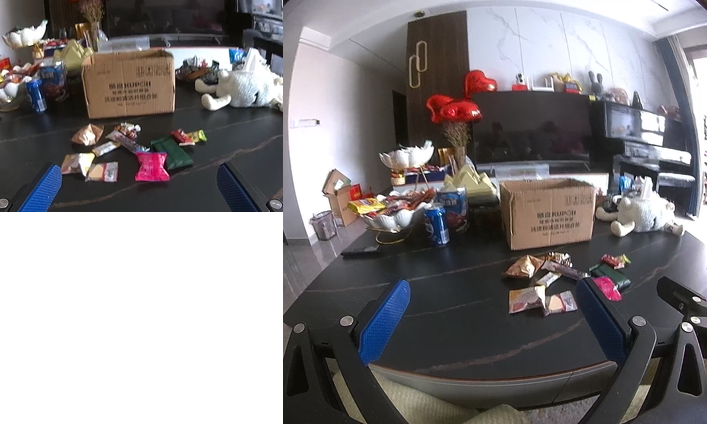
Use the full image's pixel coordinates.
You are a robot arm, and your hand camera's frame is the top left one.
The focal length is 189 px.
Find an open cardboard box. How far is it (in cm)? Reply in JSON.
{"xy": [129, 86], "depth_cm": 46.4}
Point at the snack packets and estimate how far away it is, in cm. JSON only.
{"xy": [152, 166], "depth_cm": 30.5}
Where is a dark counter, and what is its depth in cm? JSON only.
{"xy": [243, 140], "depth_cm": 38.0}
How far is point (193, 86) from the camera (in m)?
0.67
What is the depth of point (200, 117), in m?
0.48
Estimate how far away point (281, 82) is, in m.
0.48
